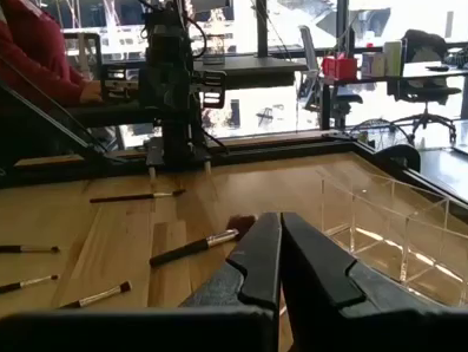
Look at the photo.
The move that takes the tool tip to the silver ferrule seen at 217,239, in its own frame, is 1.9 inches to the left, 8.1 inches down and 12.6 inches forward.
